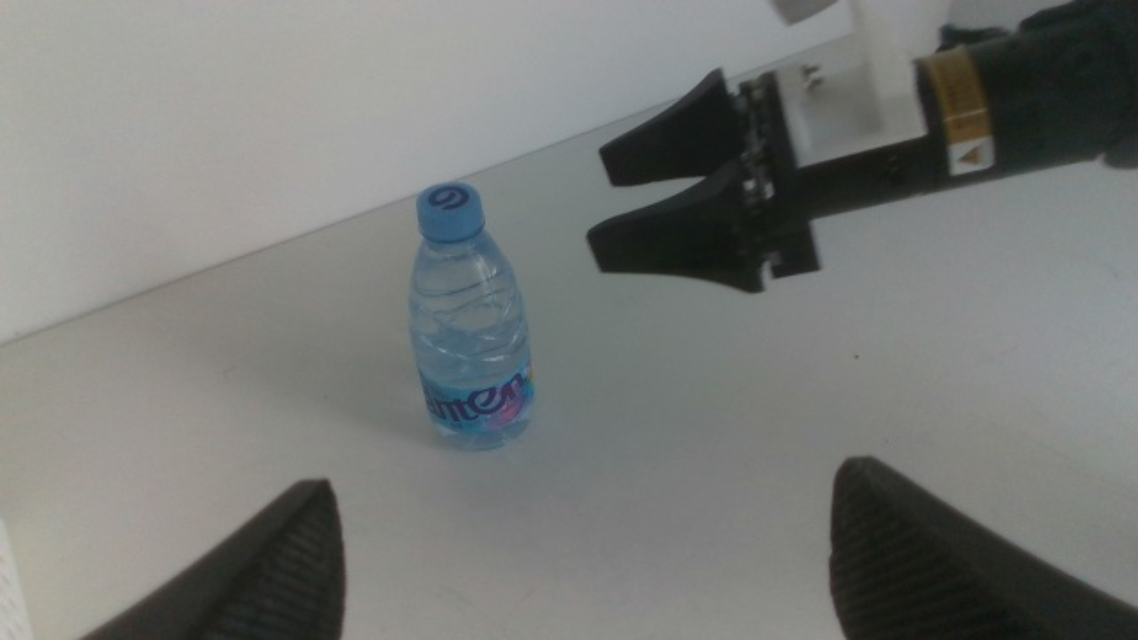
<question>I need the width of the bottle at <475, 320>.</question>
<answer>6.1cm</answer>
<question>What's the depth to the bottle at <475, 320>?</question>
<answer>41.3cm</answer>
